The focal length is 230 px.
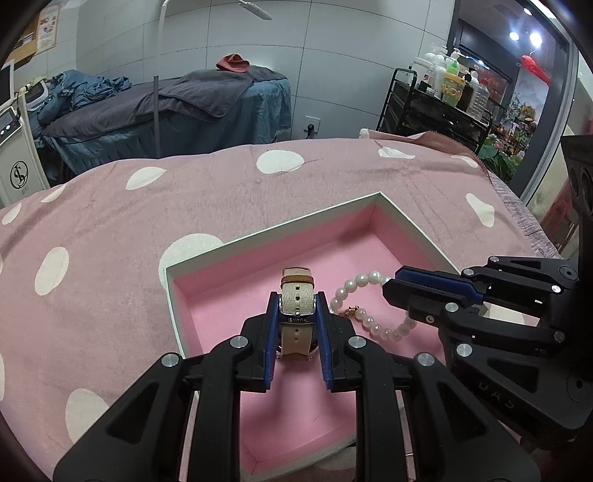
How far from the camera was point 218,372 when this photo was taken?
2.40 inches

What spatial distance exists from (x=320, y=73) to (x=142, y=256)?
48.46 inches

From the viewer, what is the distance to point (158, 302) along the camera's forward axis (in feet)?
0.534

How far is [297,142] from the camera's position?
1.195 feet

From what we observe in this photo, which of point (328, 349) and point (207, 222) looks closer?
point (328, 349)

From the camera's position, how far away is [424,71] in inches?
23.31

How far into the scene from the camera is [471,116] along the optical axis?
0.566 m

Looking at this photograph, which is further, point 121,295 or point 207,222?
point 207,222

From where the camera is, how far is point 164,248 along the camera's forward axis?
0.198m

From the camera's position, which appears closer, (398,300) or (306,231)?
(398,300)

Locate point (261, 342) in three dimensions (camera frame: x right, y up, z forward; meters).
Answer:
(-0.013, -0.040, 0.080)

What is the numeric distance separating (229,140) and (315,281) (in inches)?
26.55

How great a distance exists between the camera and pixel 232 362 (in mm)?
67

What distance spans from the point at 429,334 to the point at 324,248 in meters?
0.128

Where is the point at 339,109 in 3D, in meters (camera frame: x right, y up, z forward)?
(0.243, 0.721, 1.106)

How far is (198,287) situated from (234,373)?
0.396 ft

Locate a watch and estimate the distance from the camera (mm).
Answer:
(296, 315), 107 mm

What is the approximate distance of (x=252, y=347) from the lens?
0.251ft
